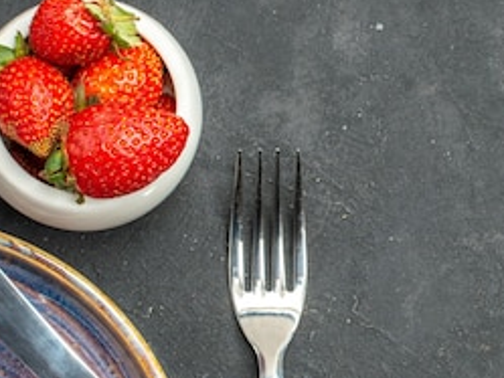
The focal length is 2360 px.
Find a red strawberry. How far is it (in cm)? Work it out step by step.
Pixel: (116, 150)
Endpoints: (45, 172), (189, 128)
Size in pixels = sqrt((189 - 45)^2 + (172 - 128)^2) = 151 px
True size: about 4.8 cm
Depth = focal length * true size / size in pixels = 2360 * 4.8 / 151 = 75.0 cm
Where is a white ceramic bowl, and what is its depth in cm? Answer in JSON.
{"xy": [65, 201], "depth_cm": 78.5}
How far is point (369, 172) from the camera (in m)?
0.84
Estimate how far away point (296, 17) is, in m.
0.84
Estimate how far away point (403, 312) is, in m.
0.84
